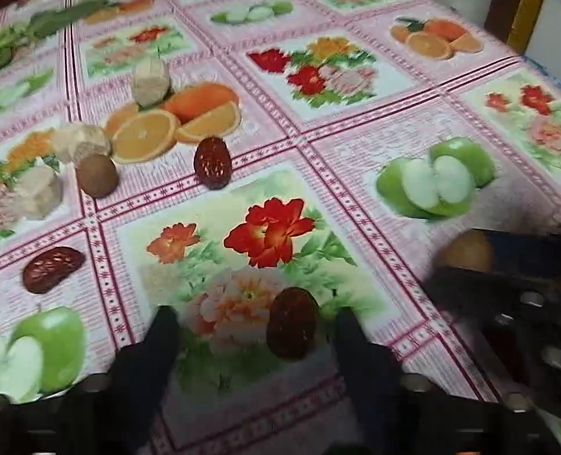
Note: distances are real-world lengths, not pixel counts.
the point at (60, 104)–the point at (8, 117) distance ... 5.2 cm
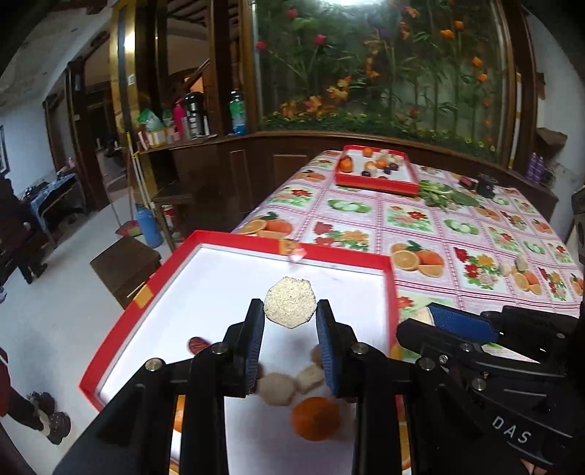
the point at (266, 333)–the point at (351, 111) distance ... 137.7 cm
